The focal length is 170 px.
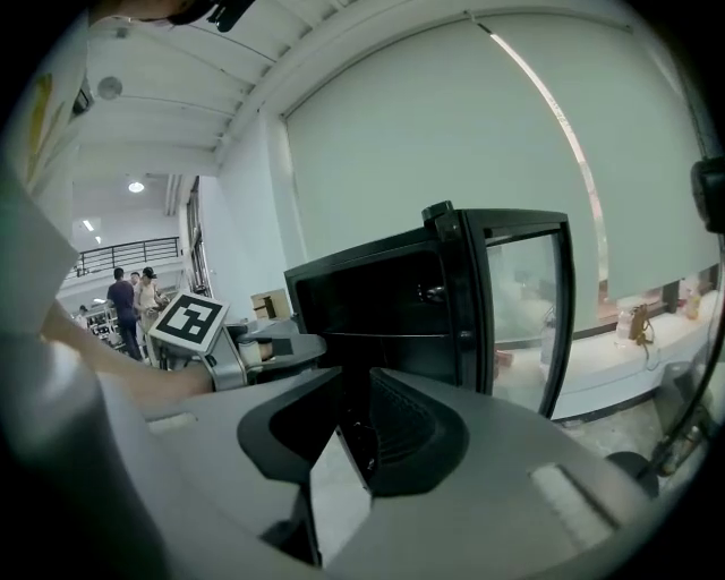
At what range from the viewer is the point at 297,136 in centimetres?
100.8

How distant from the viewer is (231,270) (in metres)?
1.564

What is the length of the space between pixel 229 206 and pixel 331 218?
4.155 ft

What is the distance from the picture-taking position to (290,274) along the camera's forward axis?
37.4cm

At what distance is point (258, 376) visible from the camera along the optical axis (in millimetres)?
151

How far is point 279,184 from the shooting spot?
1.031 m

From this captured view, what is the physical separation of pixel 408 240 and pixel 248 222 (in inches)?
59.01

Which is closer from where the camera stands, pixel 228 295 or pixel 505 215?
pixel 505 215

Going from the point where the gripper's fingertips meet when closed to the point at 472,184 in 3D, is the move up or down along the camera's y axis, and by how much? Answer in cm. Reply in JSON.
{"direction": "up", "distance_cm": 51.5}

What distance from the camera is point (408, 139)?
2.277ft

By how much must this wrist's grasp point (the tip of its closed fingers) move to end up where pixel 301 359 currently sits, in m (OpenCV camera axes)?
(-0.060, 0.027, 0.069)

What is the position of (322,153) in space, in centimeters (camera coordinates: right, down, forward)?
(-26.6, -88.2, 94.2)

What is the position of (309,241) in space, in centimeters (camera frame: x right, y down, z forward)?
(-36.4, -31.4, 112.9)

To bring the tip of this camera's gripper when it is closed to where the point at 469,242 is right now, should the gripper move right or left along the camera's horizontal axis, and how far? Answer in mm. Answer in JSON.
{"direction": "right", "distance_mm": 107}

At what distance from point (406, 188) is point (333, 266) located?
700 millimetres

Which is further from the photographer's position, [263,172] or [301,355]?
[263,172]

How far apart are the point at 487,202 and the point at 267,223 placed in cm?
131.5

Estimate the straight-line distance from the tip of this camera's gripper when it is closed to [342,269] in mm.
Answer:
209

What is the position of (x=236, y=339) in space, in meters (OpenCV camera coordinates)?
(-0.123, 0.051, 0.141)

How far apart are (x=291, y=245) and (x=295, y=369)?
3.514 feet

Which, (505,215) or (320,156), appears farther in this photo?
(320,156)

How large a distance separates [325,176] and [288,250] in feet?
1.785

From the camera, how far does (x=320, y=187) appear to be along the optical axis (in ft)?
3.284

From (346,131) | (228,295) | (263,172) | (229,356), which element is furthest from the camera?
(228,295)

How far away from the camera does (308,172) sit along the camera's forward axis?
3.353ft

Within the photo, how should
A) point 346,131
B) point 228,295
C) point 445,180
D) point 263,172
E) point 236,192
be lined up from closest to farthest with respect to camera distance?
point 445,180 → point 346,131 → point 263,172 → point 236,192 → point 228,295

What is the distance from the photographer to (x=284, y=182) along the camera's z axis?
1.060 metres
